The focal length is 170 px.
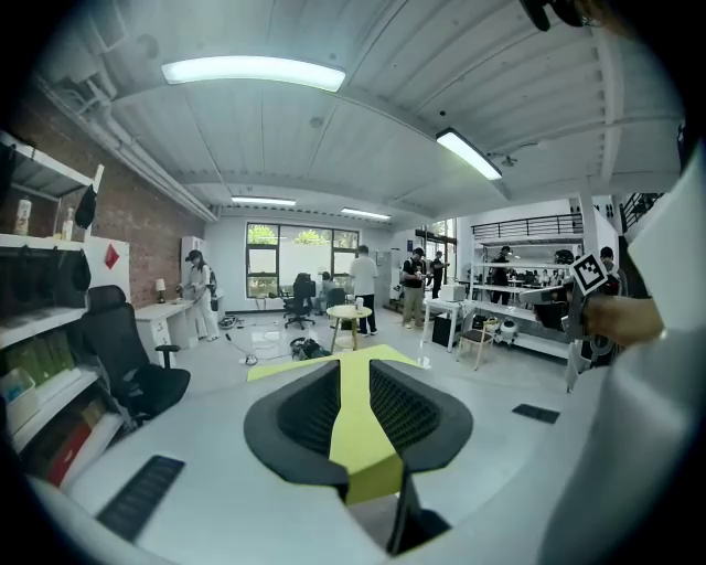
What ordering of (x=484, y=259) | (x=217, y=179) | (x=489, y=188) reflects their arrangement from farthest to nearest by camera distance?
(x=484, y=259) → (x=489, y=188) → (x=217, y=179)

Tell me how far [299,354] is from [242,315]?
3.191 m

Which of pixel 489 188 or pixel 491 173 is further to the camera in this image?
pixel 489 188

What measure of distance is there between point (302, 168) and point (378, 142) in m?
1.436

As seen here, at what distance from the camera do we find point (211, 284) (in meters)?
2.656

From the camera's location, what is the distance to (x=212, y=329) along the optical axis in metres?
2.771

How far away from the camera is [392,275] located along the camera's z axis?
6.427 meters

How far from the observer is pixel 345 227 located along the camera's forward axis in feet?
20.540

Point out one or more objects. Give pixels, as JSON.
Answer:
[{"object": "yellow-green tablecloth", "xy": [368, 469]}]

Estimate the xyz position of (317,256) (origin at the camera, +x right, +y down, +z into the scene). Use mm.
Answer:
(-1353, -899, 5900)

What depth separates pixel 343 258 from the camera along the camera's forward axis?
20.896ft

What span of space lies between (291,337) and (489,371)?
354.0 centimetres

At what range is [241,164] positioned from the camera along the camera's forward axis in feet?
7.445

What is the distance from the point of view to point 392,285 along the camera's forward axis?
6.440m

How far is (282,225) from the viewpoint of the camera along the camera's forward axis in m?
5.291

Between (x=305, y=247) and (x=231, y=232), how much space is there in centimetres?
247.6

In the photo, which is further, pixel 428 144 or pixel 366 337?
pixel 366 337

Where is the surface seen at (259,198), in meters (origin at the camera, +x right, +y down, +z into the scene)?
(-1.940, -1.708, 2.959)
